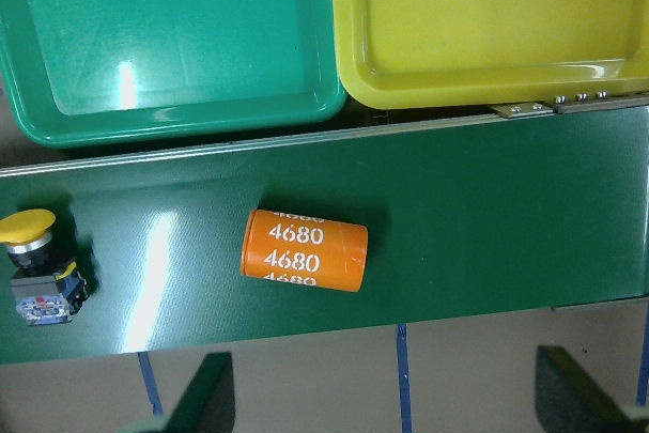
Prompt: in this photo, which way does the yellow button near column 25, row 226 have to slide to end up at the orange cylinder: right or left?
Response: right

Prompt: Moving forward 10cm, would the gripper's fingertips go farther than the orange cylinder? Yes or no?
Response: No.

